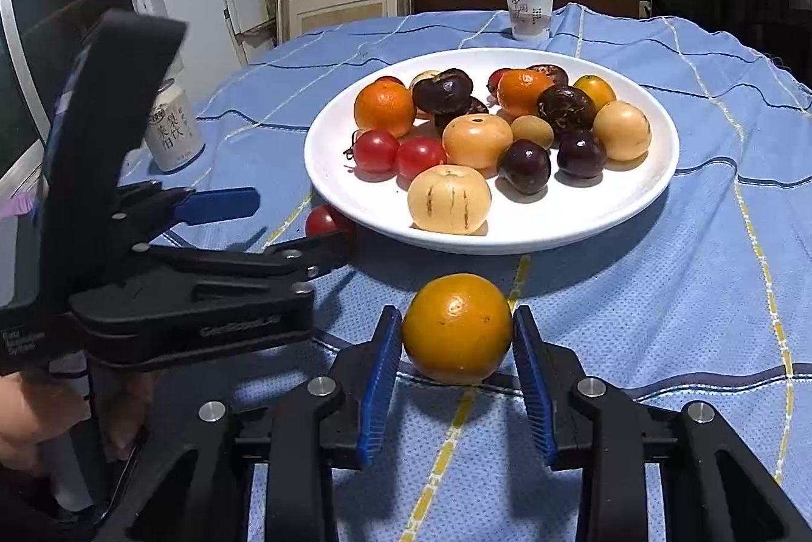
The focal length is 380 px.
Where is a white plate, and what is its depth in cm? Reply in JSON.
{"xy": [572, 211], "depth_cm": 20.8}
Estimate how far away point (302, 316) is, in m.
0.115
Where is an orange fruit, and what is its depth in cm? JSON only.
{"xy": [457, 327], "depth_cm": 10.9}
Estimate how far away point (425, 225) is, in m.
0.177
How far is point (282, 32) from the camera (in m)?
1.374
